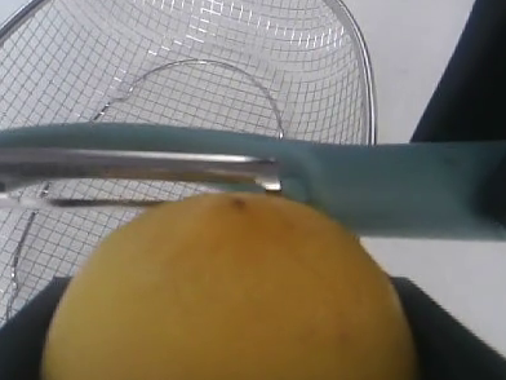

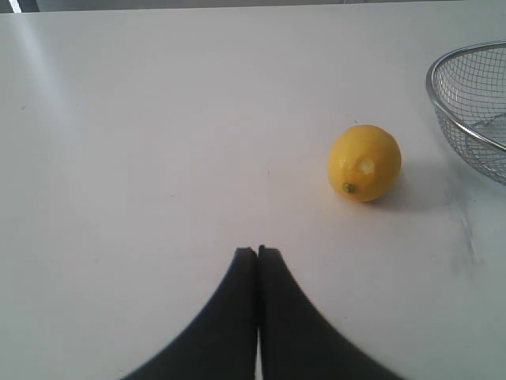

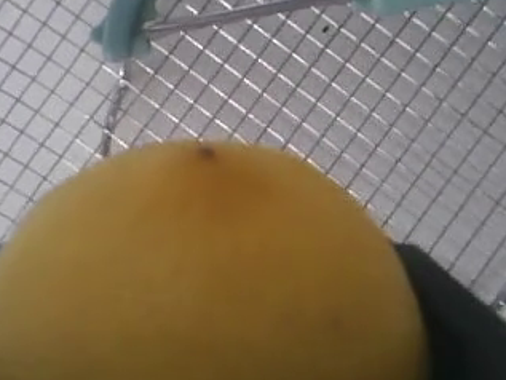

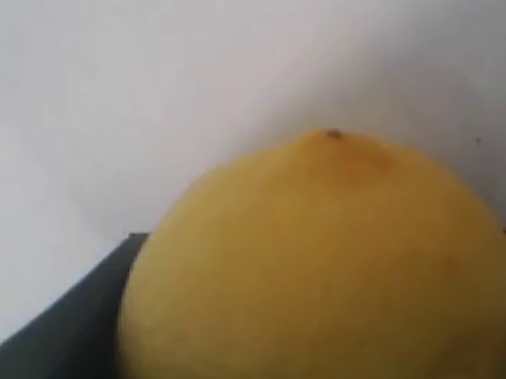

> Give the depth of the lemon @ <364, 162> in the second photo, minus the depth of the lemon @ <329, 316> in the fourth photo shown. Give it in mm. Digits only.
207
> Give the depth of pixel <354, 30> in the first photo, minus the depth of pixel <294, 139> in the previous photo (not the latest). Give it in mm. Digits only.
126
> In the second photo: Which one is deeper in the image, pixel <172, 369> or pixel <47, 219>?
pixel <47, 219>
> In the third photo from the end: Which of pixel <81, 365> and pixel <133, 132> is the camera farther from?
pixel <133, 132>
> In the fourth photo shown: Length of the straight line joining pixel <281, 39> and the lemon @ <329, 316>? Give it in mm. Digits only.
59
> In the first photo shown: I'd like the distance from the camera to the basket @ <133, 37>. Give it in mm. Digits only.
378
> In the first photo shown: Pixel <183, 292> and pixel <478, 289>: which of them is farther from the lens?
pixel <478, 289>
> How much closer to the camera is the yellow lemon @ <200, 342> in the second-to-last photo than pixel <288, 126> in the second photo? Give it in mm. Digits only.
320
